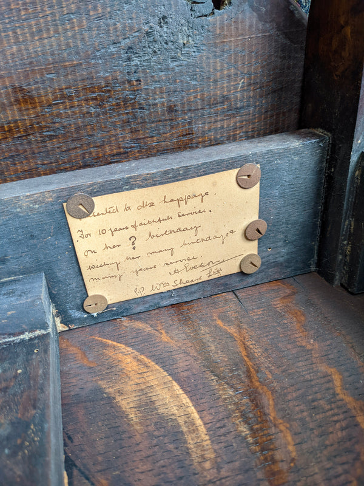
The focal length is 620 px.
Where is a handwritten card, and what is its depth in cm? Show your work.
Location: (165, 237)
Edges: (78, 260), (256, 209)
Size in the image = sqrt((256 - 78)^2 + (260 - 209)^2) = 185 px
Real size ≈ 8.5 cm
Distance = focal length * real size / size in the image = 620 * 8.5 / 185 = 28.5 cm
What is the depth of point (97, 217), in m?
0.271
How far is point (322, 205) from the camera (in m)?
0.303
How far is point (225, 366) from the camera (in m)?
0.267
